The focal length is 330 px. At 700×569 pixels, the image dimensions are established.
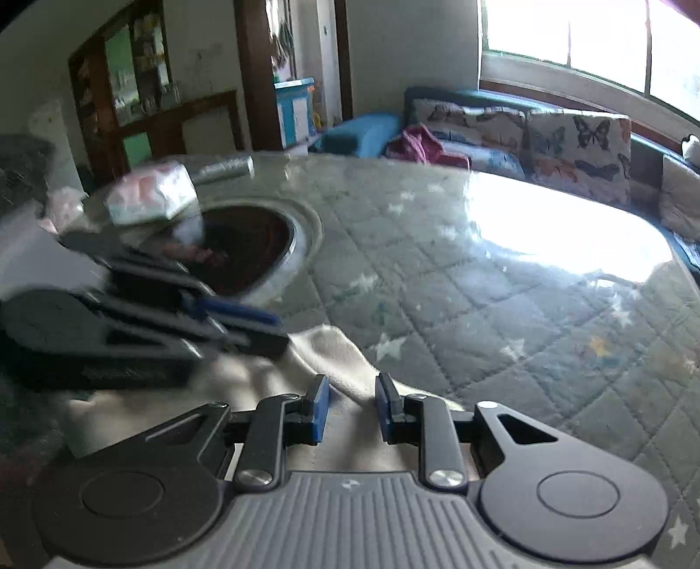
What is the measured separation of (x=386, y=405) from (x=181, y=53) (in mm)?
3021

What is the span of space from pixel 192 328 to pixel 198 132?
9.117 feet

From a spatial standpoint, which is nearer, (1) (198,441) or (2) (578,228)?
(1) (198,441)

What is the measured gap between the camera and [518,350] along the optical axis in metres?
0.198

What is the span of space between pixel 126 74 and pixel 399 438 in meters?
5.085

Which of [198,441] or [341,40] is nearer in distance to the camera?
[198,441]

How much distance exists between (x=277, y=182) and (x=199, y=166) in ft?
0.945

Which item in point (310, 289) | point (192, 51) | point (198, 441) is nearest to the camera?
point (198, 441)

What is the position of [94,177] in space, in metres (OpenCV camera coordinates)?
(-3.342, -1.474, 3.118)

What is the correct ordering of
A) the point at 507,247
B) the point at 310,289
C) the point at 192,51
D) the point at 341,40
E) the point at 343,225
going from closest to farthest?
1. the point at 310,289
2. the point at 507,247
3. the point at 343,225
4. the point at 341,40
5. the point at 192,51

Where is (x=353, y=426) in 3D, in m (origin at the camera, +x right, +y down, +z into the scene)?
(0.002, 0.067, 0.143)

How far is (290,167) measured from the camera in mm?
529

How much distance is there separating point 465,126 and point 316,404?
1694mm

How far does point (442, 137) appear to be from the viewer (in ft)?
4.884

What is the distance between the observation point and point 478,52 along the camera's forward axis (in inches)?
53.96

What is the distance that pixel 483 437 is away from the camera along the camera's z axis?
0.073m

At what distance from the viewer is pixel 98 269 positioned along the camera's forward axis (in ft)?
0.434

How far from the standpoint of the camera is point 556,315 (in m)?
0.221

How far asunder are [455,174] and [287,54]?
12.132 ft

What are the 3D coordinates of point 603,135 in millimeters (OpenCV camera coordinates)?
(1272, -778, 1137)

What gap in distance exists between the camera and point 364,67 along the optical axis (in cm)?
166.1

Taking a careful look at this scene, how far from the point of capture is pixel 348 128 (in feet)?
4.198
